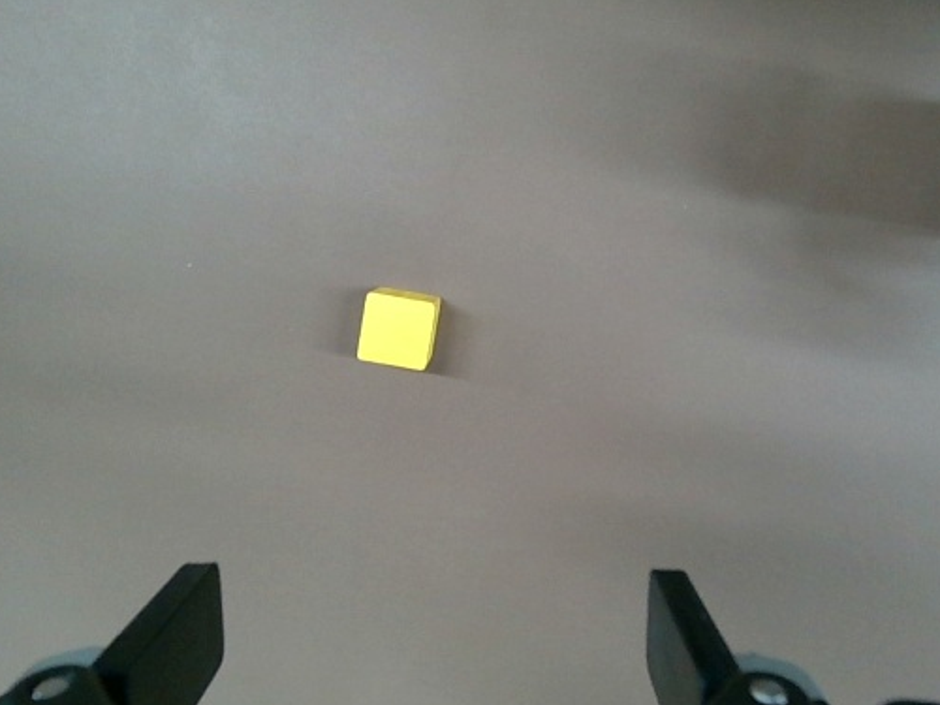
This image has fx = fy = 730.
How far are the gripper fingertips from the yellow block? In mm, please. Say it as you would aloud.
three hundred fifty-nine millimetres
